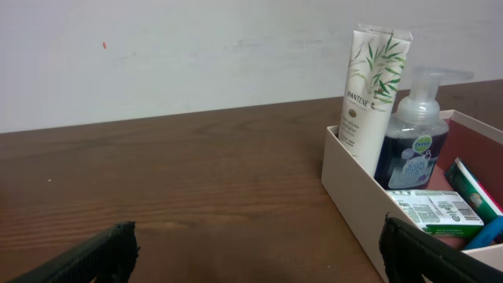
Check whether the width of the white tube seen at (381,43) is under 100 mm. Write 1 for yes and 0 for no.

1

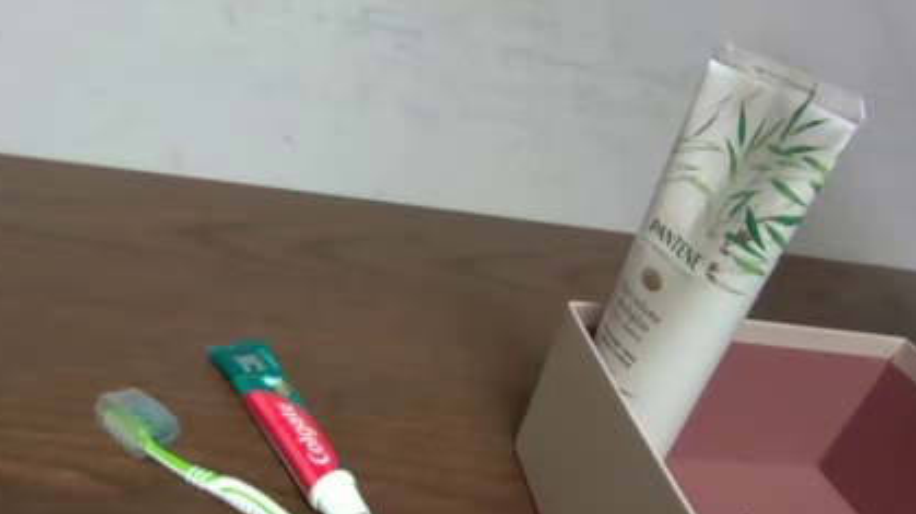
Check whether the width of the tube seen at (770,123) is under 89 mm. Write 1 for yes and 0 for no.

1

